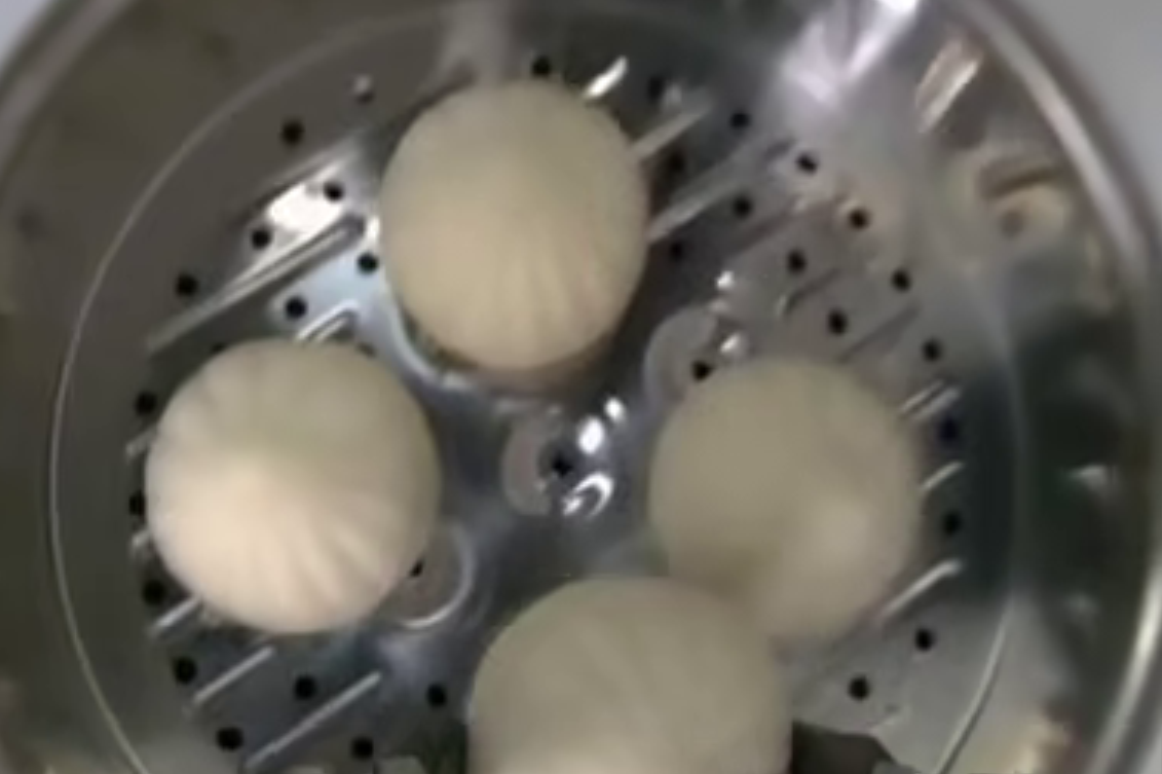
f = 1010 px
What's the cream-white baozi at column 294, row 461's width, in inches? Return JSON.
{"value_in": 2.8}
